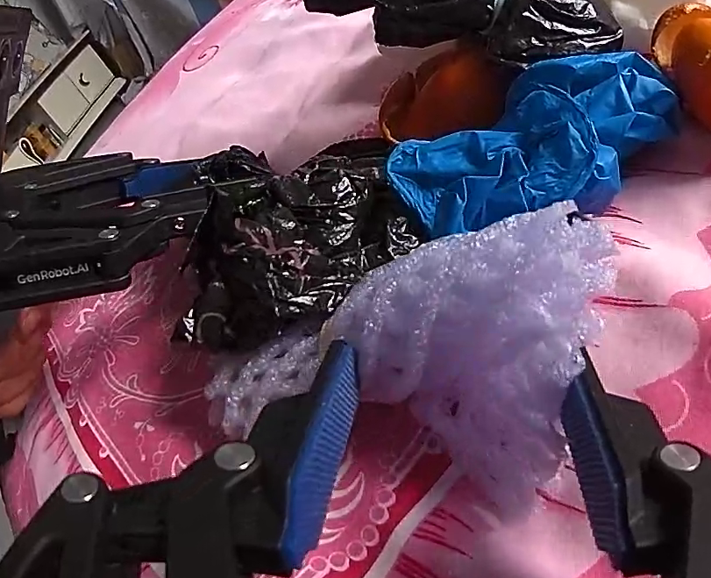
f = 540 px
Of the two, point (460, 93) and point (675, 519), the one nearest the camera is point (675, 519).
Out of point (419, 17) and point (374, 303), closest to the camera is point (374, 303).
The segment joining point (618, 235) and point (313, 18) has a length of 32.1 centimeters.
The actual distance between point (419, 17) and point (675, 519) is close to 16.4 centimeters.
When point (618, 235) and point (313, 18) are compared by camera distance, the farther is point (313, 18).
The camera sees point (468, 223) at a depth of 15.1 centimeters.
